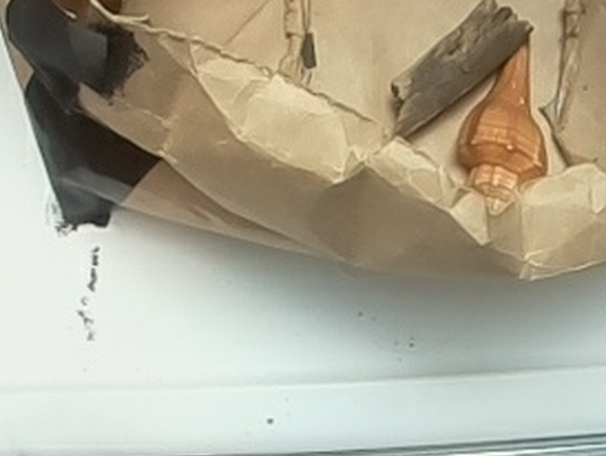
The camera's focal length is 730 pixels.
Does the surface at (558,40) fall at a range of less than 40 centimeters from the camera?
Yes.
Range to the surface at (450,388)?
27.3 centimeters.
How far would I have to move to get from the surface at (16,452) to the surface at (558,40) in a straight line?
26.5 centimeters.
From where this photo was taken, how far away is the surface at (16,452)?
27.2 centimeters.
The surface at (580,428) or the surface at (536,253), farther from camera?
The surface at (580,428).
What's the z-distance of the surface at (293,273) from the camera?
27.9 centimeters.
